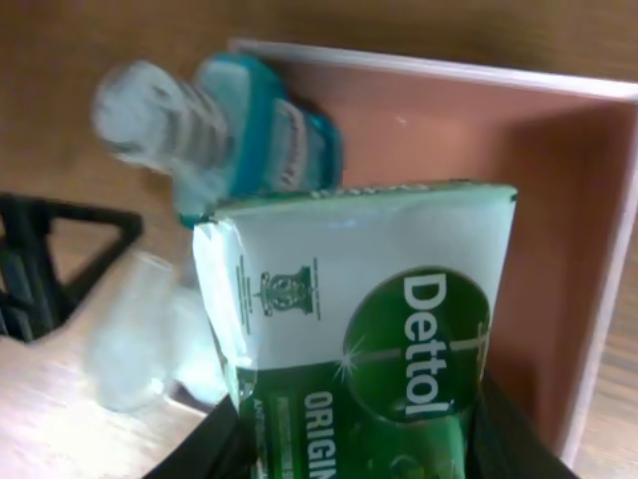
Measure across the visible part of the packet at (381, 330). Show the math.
Actual span ≈ 4.3 cm
Edge pixels: (214, 330), (488, 330)
Span in pixels = 488 − 214 = 274 px
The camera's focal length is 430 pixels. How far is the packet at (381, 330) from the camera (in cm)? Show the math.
Distance = focal length × actual span ÷ span in pixels = 430 × 4.3 ÷ 274 = 6.7 cm
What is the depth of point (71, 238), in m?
0.361
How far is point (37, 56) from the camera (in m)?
0.372
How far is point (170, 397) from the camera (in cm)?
33.2
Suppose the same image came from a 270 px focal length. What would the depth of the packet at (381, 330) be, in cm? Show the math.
Distance = focal length × actual span ÷ span in pixels = 270 × 4.3 ÷ 274 = 4.2 cm
